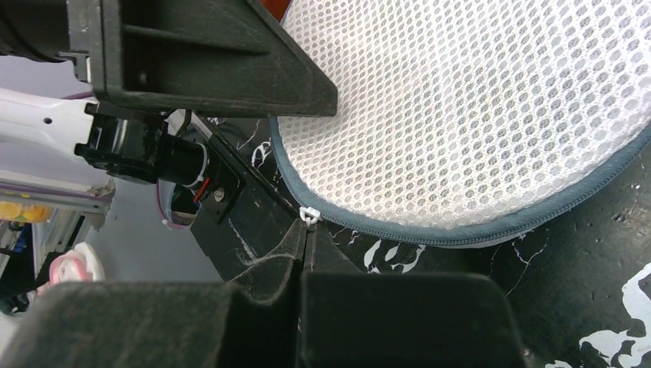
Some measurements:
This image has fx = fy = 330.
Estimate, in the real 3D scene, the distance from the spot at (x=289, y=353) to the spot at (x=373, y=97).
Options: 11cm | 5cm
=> 11cm
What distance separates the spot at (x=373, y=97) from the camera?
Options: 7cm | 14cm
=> 14cm
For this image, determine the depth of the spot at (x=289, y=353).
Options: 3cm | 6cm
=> 6cm
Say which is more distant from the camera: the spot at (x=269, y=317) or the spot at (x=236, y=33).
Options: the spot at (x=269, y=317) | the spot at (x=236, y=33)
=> the spot at (x=236, y=33)
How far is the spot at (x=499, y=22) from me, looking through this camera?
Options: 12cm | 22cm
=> 12cm
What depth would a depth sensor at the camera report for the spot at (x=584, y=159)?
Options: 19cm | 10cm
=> 10cm
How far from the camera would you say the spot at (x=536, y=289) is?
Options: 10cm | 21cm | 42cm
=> 21cm
